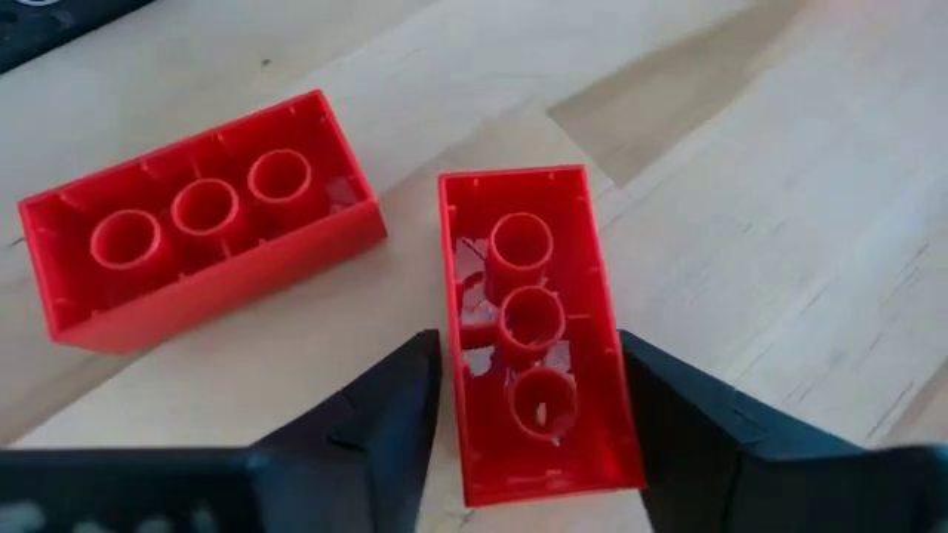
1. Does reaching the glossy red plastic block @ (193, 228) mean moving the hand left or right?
My answer: left.
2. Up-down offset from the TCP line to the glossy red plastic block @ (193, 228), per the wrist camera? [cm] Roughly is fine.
3 centimetres up.
